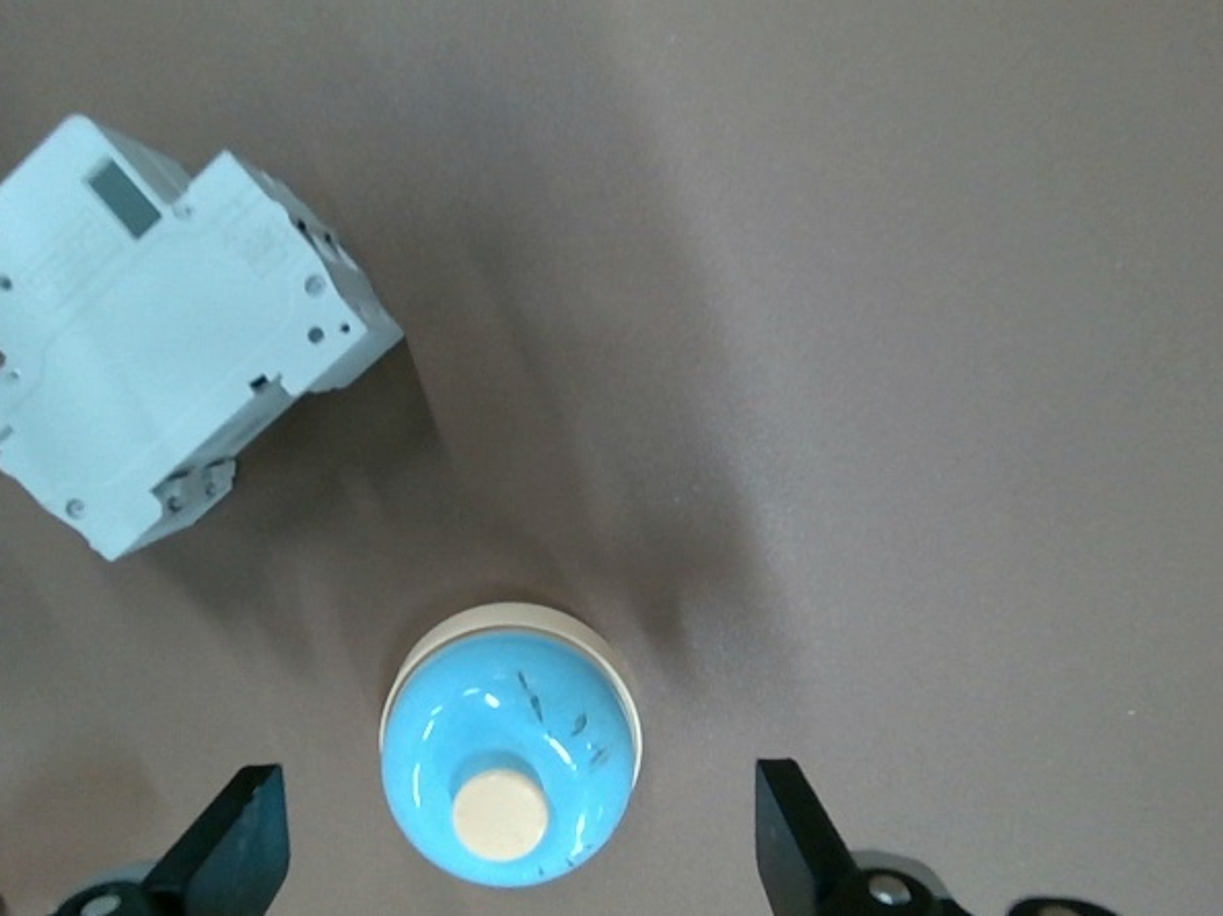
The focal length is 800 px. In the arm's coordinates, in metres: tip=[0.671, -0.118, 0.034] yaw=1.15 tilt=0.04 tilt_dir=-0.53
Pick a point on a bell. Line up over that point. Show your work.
Bell: at (511, 754)
Spot straight below the gripper: (520, 774)
Error right in the image ~ -0.003 m
Error up in the image ~ 0.003 m
Image right, in the arm's axes = (cos(yaw), sin(yaw)) = (cos(1.15), sin(1.15)) = (0.408, 0.913)
Image up, in the arm's axes = (-sin(yaw), cos(yaw)) = (-0.913, 0.408)
Move = error right * image right + error up * image up = -0.003 * (0.408, 0.913) + 0.003 * (-0.913, 0.408) = (-0.004, -0.002) m
New position = tip + move = (0.671, -0.118) + (-0.004, -0.002) = (0.667, -0.120) m
Length of the move = sqrt((-0.004)**2 + (-0.002)**2) = 0.004 m
Lined up before moving (within 0.02 m)? 0.004 < 0.02, so yes
